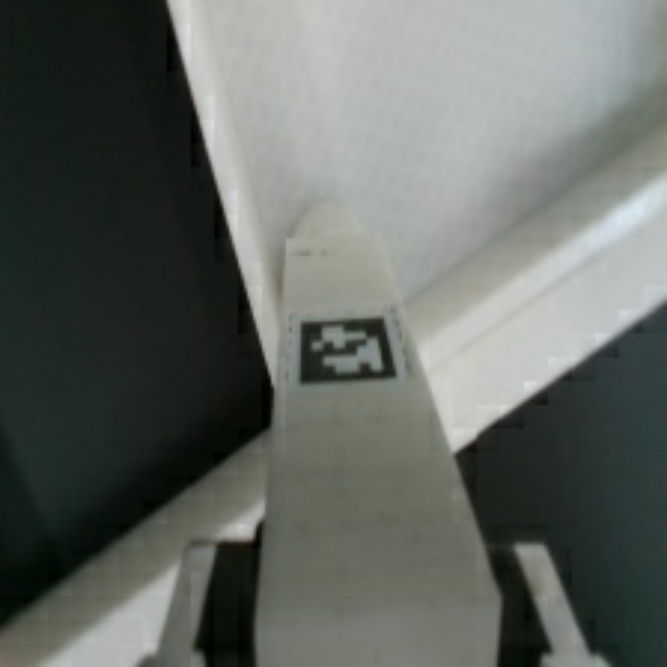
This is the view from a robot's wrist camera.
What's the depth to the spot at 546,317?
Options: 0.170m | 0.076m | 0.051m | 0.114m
0.170m
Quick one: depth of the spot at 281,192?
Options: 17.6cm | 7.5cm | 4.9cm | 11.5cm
17.6cm
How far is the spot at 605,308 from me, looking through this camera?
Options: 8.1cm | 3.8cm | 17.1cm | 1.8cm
17.1cm
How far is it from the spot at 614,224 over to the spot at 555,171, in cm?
2.8cm
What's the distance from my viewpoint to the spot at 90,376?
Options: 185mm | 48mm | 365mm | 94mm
185mm
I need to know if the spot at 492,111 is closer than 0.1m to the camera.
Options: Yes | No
No
